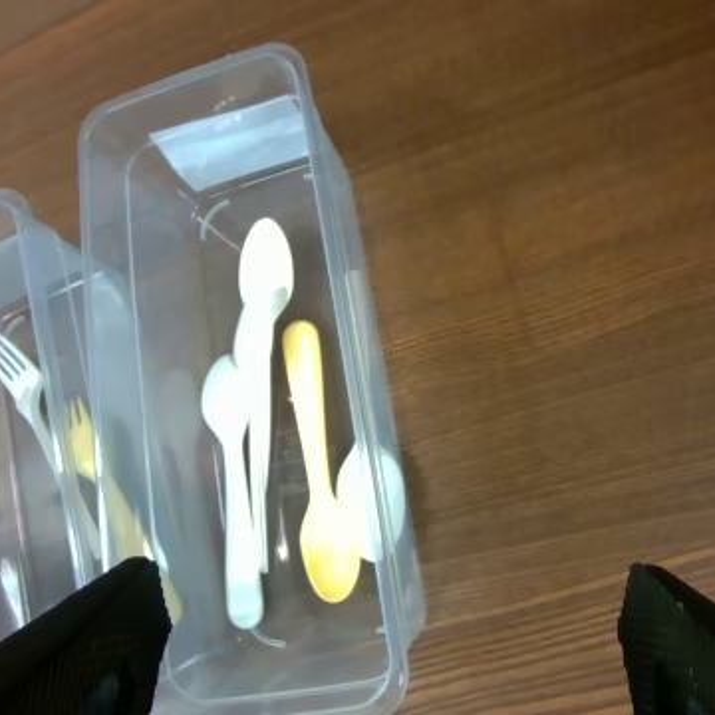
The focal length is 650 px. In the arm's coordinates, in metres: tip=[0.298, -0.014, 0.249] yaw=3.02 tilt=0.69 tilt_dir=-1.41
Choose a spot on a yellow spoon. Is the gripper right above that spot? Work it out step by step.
Yellow spoon: at (332, 565)
Going straight down, the gripper lands at: (503, 527)
Offset right in the image ≈ -0.091 m
Offset up in the image ≈ -0.020 m
Image right, in the arm's axes = (cos(yaw), sin(yaw)) = (cos(3.02), sin(3.02)) = (-0.993, 0.121)
Image up, in the arm's axes = (-sin(yaw), cos(yaw)) = (-0.121, -0.993)
Move = offset right × image right + offset up × image up = -0.091 × (-0.993, 0.121) + (-0.020) × (-0.121, -0.993) = (0.093, 0.009) m
Target = tip + move = (0.298, -0.014) + (0.093, 0.009) = (0.391, -0.005) m
Length of the move = √(0.093² + 0.009²) = 0.093 m
Lined up (within 0.02 m)? 0.093 ≥ 0.02, so no
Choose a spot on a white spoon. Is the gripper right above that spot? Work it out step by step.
White spoon: at (227, 404)
Going straight down, the gripper lands at: (503, 527)
Offset right in the image ≈ -0.163 m
Offset up in the image ≈ 0.070 m
Image right, in the arm's axes = (cos(yaw), sin(yaw)) = (cos(3.02), sin(3.02)) = (-0.993, 0.121)
Image up, in the arm's axes = (-sin(yaw), cos(yaw)) = (-0.121, -0.993)
Move = offset right × image right + offset up × image up = -0.163 × (-0.993, 0.121) + 0.070 × (-0.121, -0.993) = (0.153, -0.089) m
Target = tip + move = (0.298, -0.014) + (0.153, -0.089) = (0.451, -0.103) m
Length of the move = √(0.153² + (-0.089)²) = 0.177 m
Lined up (within 0.02 m)? 0.177 ≥ 0.02, so no
